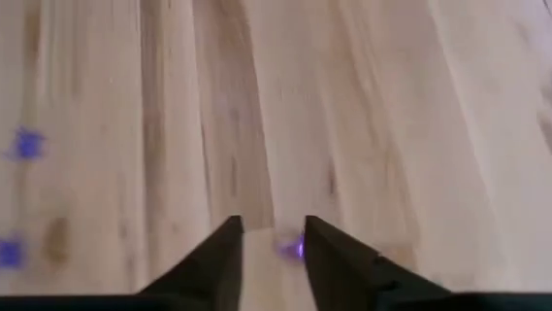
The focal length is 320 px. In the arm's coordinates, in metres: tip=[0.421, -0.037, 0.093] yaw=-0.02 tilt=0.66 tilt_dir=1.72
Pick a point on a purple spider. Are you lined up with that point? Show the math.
Purple spider: at (292, 250)
Spot straight below the gripper: (283, 246)
Error right in the picture ≈ 0.005 m
Error up in the picture ≈ -0.003 m
Picture right, in the arm's axes = (cos(yaw), sin(yaw)) = (cos(-0.02), sin(-0.02)) = (1.000, -0.020)
Picture up, in the arm's axes = (-sin(yaw), cos(yaw)) = (0.020, 1.000)
Move = error right * picture right + error up * picture up = 0.005 * (1.000, -0.020) + (-0.003) * (0.020, 1.000) = (0.005, -0.003) m
New position = tip + move = (0.421, -0.037) + (0.005, -0.003) = (0.426, -0.040) m
Length of the move = sqrt(0.005^2 + (-0.003)^2) = 0.006 m
Lined up (within 0.02 m)? 0.006 < 0.02, so yes
